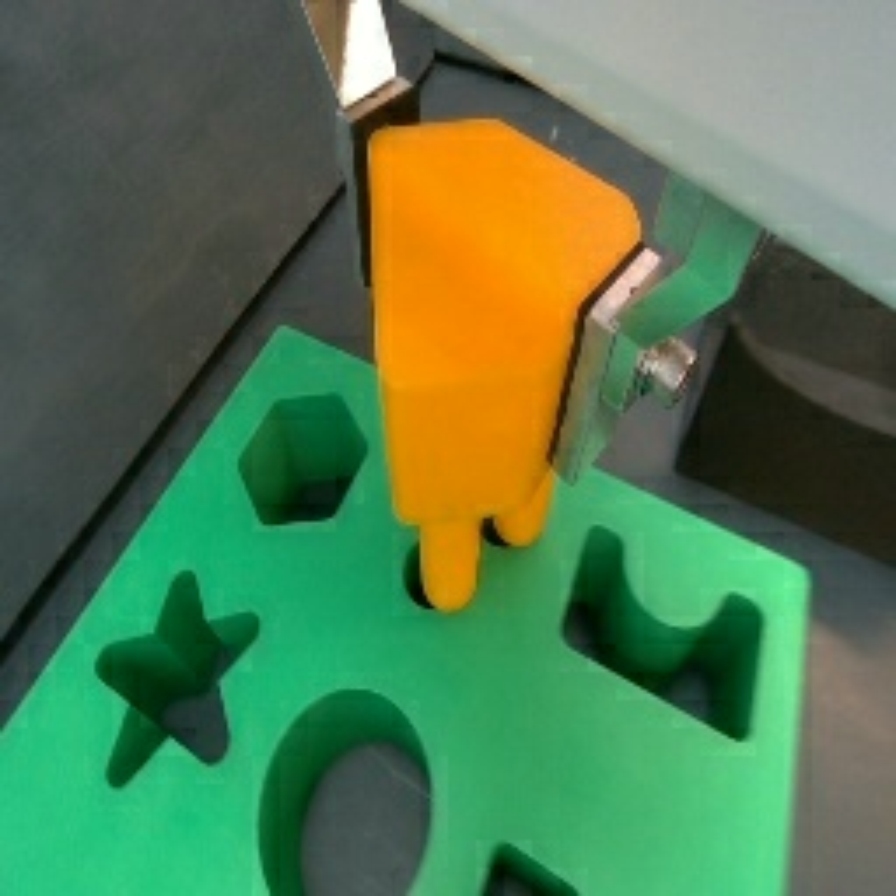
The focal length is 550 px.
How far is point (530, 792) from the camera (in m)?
0.162
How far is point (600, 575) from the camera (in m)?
0.217
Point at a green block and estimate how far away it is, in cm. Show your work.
Position in the image: (267, 600)
Opposite edges: (85, 614), (803, 614)
Apparent span = 803 − 85 = 718 px
Physical span ≈ 24.9 cm
Depth = focal length × physical span / apparent span = 550 × 24.9 / 718 = 19.1 cm
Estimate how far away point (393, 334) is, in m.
0.112
